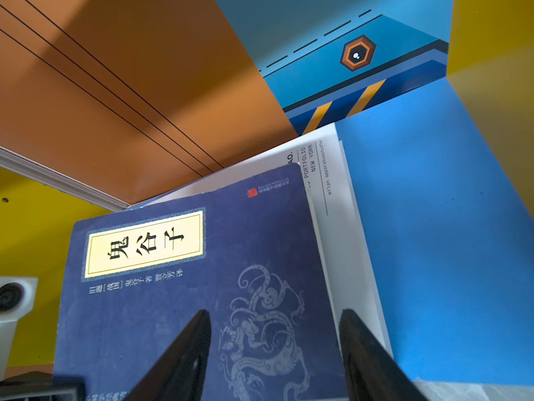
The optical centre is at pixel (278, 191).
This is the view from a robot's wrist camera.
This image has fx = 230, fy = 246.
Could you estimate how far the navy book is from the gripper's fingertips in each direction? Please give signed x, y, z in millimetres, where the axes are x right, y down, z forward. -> (-35, -12, 61)
